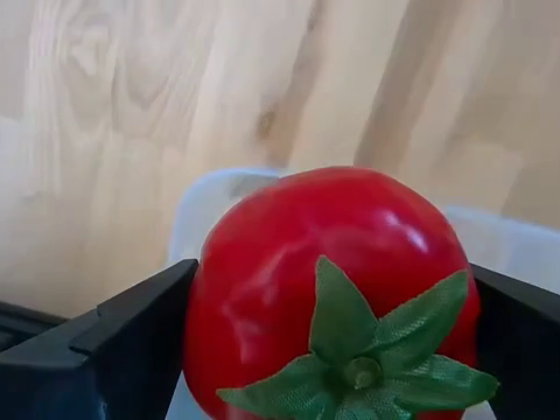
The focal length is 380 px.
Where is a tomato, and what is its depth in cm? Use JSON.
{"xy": [331, 280], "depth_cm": 6.6}
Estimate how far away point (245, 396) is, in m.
0.066
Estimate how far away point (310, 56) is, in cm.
20.2
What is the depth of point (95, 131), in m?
0.214
